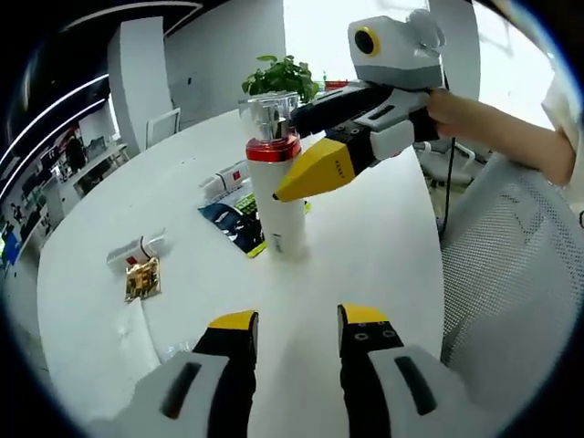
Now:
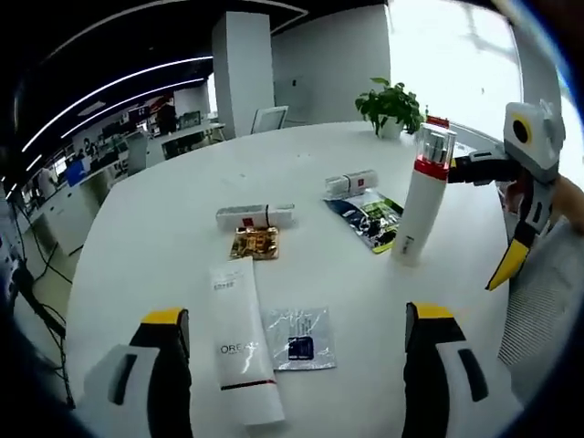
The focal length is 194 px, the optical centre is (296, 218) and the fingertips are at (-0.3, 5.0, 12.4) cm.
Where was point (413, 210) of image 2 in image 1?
[264, 205]
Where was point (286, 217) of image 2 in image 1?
[160, 244]
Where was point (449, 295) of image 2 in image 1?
[352, 284]
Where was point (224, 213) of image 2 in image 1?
[111, 258]
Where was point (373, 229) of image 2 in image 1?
[249, 228]
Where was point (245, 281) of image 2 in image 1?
[137, 327]
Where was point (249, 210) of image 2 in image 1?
[128, 248]
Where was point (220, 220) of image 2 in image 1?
[110, 266]
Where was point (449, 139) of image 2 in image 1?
[285, 103]
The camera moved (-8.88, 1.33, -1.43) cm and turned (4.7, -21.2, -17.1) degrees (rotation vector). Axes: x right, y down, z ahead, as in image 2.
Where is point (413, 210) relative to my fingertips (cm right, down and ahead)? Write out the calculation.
Same point in image 1: (264, 205)
Lens distortion: too large to triangulate
Depth ~ 18.0 cm
Right of the camera ~ 12.6 cm
Down from the camera ~ -0.9 cm
Offset = (right, down, depth) - fingertips = (12.6, -0.9, 18.0) - (-0.3, 5.0, 12.4) = (12.9, -5.9, 5.6) cm
Between the fingers? no
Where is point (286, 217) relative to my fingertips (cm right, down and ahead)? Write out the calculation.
Same point in image 1: (160, 244)
Lens distortion: too large to triangulate
Depth ~ 28.4 cm
Right of the camera = (x - centre x) * depth / focal length = (286 - 296) * 28.4 / 194 = -1.5 cm
Down from the camera = (y - centre y) * depth / focal length = (217 - 218) * 28.4 / 194 = -0.1 cm
Offset = (right, down, depth) - fingertips = (-1.5, -0.1, 28.4) - (-0.3, 5.0, 12.4) = (-1.2, -5.1, 16.0) cm
Between the fingers? no
